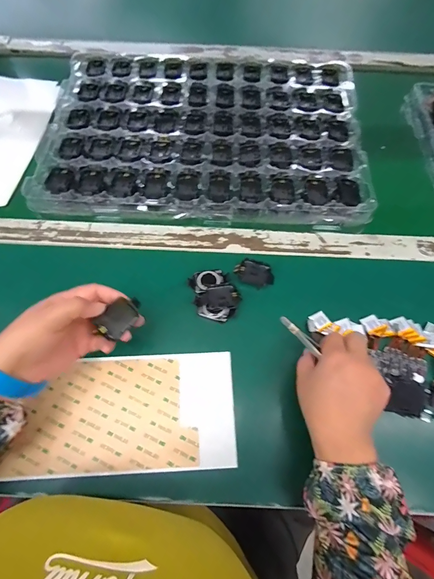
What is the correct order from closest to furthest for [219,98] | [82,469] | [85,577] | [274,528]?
[85,577] < [82,469] < [274,528] < [219,98]

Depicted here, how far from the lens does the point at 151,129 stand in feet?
1.62

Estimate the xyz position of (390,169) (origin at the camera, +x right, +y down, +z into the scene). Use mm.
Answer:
(295, -203, 530)

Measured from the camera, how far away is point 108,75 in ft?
1.79

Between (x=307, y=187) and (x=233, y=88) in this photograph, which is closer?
(x=307, y=187)

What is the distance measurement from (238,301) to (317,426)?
173 mm

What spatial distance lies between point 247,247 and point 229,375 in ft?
0.60

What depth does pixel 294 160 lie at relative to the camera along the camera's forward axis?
472 mm

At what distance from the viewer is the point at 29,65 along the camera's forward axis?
2.069 feet

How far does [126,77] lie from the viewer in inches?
21.40

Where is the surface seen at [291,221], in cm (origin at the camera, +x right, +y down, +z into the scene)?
(10.8, -9.9, 45.1)

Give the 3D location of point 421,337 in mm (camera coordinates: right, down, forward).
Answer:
(250, 59, 377)

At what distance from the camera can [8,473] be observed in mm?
316

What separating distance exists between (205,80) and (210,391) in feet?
1.69

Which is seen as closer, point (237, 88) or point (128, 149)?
point (128, 149)

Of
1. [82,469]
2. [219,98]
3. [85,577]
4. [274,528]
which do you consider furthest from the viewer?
[219,98]

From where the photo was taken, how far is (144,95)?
1.725 ft

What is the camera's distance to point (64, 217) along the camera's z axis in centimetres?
45.0

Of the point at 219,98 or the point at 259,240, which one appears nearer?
the point at 259,240

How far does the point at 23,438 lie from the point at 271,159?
487mm

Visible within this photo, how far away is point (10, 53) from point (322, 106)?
618 mm

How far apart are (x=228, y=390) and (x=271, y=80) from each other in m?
0.52

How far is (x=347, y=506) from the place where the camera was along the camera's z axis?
0.835ft
